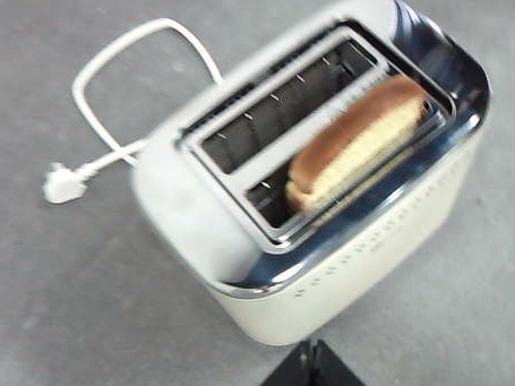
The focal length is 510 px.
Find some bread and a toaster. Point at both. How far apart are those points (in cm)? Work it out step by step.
Bread: at (385, 117), depth ~ 31.3 cm
Toaster: at (282, 268), depth ~ 32.0 cm
Offset in the image plane ~ 11.2 cm
Depth offset = 32.0 - 31.3 = 0.7 cm
Straight-line distance = sqrt(offset in the image plane**2 + depth offset**2) = sqrt(11.2**2 + 0.7**2) = 11.2 cm
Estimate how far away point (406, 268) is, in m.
0.505
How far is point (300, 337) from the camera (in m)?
0.464
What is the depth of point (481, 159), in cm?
54.4
